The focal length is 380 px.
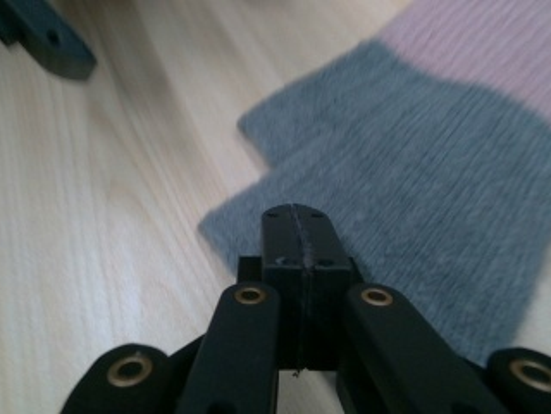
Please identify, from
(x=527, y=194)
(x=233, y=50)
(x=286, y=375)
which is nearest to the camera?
(x=286, y=375)

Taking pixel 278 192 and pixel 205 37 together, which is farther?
pixel 205 37

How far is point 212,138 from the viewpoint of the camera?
0.147m

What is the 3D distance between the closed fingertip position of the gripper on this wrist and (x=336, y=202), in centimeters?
1.8

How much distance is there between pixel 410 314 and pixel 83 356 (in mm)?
99

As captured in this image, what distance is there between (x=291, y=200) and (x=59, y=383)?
0.089 meters

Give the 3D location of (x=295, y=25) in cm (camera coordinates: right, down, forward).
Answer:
(0.9, -8.4, 17.3)

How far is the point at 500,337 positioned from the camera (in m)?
0.107

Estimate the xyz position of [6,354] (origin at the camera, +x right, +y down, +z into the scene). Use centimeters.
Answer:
(-8.6, 4.7, 11.4)

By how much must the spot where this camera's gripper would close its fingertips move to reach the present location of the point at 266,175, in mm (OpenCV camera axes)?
(-6, -18, 23)

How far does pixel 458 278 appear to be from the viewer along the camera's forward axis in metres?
0.111

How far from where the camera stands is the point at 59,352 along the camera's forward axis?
113 millimetres

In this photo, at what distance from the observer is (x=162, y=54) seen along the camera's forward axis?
6.73 inches

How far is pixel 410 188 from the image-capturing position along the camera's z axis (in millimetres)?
122

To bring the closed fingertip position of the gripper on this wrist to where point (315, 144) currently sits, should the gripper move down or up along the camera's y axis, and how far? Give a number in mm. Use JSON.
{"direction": "up", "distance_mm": 29}

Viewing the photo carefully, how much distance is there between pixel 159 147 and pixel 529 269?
0.438 feet

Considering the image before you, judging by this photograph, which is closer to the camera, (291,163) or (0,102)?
(291,163)

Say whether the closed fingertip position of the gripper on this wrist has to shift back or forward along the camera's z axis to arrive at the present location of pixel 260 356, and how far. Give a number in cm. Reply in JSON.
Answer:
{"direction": "back", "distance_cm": 5.8}

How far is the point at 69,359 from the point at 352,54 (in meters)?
0.155

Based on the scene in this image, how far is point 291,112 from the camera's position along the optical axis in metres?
0.145

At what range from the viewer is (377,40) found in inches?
6.44

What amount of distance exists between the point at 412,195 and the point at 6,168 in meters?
0.157

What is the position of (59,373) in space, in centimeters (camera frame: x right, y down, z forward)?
(-6.6, 5.1, 11.1)

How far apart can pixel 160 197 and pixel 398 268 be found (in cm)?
8.5

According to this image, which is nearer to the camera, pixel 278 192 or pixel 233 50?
pixel 278 192

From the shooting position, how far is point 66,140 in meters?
0.152

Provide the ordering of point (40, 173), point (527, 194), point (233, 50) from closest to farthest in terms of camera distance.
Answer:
point (527, 194) < point (40, 173) < point (233, 50)
